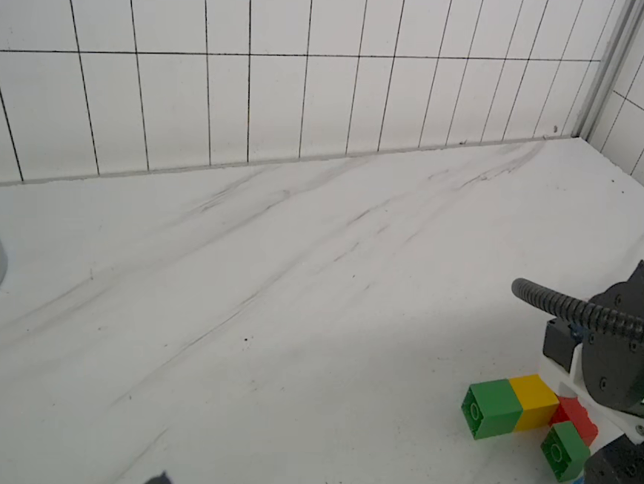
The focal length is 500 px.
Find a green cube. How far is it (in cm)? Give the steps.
Location: (490, 404)
Opposite edges: (464, 414), (519, 401)
Span in pixels = sqrt((519 - 464)^2 + (414 - 401)^2) = 57 px
Real span: about 4.7 cm
Depth = focal length * real span / span in pixels = 500 * 4.7 / 57 = 41.2 cm
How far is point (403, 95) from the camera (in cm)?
73.5
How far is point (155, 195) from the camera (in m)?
0.576
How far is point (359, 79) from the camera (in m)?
0.690
